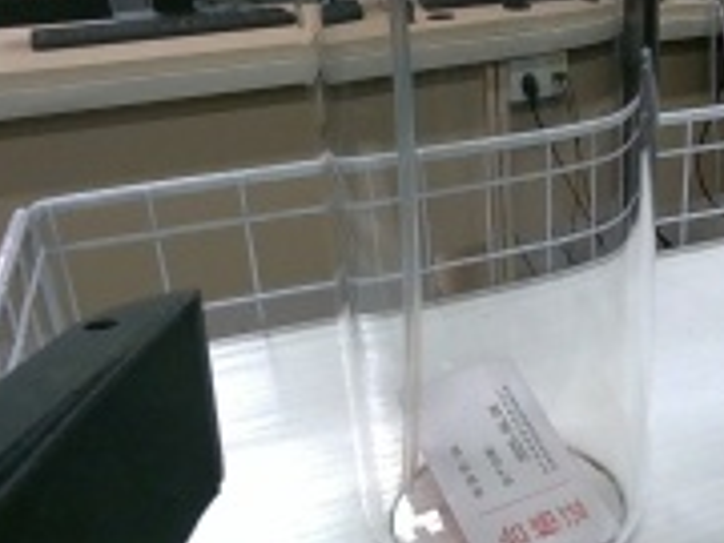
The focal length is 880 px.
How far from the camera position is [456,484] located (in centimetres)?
15.7

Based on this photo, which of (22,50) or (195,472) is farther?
(22,50)

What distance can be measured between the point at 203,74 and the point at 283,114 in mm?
142

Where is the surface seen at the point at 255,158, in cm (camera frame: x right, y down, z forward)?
(-16.5, -18.5, 149.3)

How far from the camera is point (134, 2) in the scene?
5.976ft

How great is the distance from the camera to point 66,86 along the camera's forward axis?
4.477 feet

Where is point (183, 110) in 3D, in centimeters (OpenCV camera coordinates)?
(-26.7, -25.1, 143.8)

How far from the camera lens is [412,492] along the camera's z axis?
6.38 inches

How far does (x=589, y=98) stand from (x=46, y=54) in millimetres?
1522

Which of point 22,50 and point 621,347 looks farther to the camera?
point 22,50

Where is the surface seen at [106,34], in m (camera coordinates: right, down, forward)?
(-0.417, -0.402, 1.582)

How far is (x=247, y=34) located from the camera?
1.558 metres

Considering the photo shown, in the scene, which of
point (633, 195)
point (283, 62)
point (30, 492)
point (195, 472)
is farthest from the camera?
point (283, 62)

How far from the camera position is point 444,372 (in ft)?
0.482

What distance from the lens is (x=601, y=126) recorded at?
0.429 ft

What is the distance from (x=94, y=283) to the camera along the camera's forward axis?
149.7 cm

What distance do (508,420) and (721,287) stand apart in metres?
0.157

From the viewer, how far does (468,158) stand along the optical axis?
13.0 centimetres

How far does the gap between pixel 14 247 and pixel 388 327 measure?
0.116 m

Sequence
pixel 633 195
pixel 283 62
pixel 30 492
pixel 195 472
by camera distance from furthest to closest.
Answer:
pixel 283 62, pixel 633 195, pixel 195 472, pixel 30 492

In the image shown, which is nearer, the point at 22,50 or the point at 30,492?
the point at 30,492

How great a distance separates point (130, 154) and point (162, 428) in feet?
4.609
